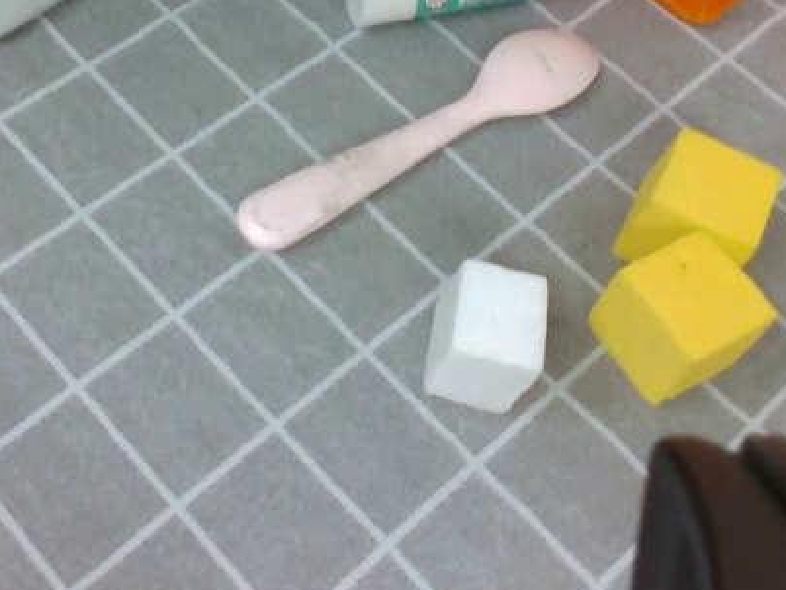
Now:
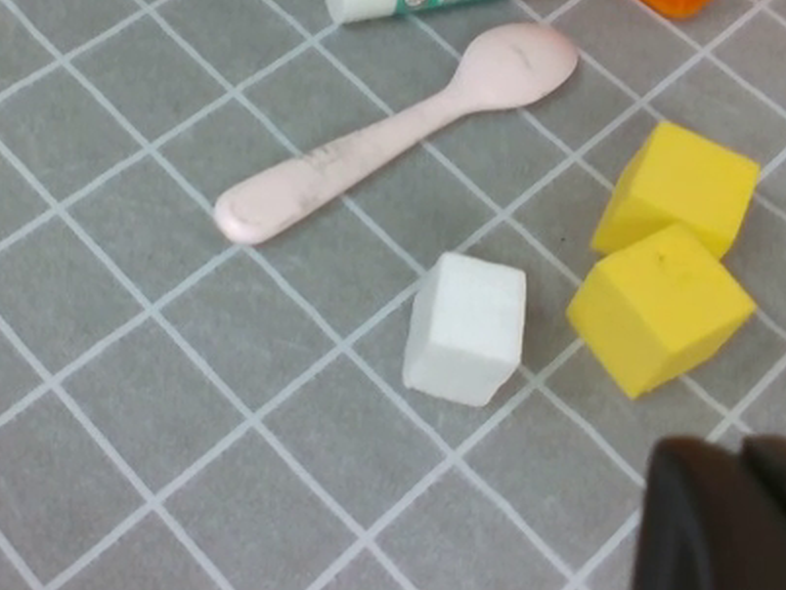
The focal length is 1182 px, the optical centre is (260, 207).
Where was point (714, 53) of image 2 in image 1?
[736, 59]
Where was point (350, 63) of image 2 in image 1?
[372, 68]
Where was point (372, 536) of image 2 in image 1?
[393, 542]
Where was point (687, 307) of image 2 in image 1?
[709, 315]
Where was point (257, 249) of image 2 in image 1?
[279, 254]
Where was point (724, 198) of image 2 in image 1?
[746, 205]
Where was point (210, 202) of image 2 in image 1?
[232, 207]
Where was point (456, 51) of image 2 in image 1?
[477, 57]
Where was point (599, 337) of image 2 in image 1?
[621, 344]
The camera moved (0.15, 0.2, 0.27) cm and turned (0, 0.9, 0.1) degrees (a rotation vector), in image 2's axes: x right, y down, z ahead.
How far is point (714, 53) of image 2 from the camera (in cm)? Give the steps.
Match in image 1: (736, 59)
Lens distortion: small
Corrected for the turn = (736, 59) rotated by (0, -0.9, -0.1) degrees = (714, 59)
Disparity in y = 59 - 53 = 6 px, too small to triangulate
Depth by eye ≈ 47.2 cm
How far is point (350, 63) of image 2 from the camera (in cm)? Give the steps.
Match in image 1: (372, 68)
Lens distortion: small
Corrected for the turn = (372, 68) rotated by (0, -0.9, -0.1) degrees = (353, 68)
Disparity in y = 68 - 63 = 5 px, too small to triangulate
Depth by eye ≈ 44.6 cm
